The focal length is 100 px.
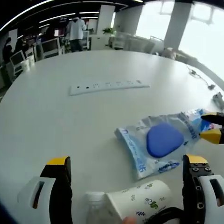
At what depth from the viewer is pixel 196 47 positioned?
1246mm

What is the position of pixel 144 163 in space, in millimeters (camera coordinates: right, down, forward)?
(56, 94, 154)

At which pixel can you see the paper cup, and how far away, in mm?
[140, 199], 79 mm

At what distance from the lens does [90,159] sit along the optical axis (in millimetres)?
167

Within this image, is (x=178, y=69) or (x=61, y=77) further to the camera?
(x=178, y=69)

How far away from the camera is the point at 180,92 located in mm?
367

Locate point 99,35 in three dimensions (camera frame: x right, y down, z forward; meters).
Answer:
(-0.440, -2.165, 2.172)

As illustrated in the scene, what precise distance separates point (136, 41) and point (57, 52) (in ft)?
5.589

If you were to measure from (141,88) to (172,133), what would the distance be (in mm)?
198

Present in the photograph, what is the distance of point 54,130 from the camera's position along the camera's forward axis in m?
0.201

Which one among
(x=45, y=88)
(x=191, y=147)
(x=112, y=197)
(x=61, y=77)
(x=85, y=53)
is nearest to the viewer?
(x=112, y=197)

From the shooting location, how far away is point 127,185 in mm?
136

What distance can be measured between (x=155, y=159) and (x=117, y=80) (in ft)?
0.989

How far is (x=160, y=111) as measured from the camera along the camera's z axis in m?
0.268

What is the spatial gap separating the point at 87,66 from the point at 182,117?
1.527 ft

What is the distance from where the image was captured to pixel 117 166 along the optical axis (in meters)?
0.161

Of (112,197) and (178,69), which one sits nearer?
(112,197)

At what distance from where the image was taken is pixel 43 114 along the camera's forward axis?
9.01 inches
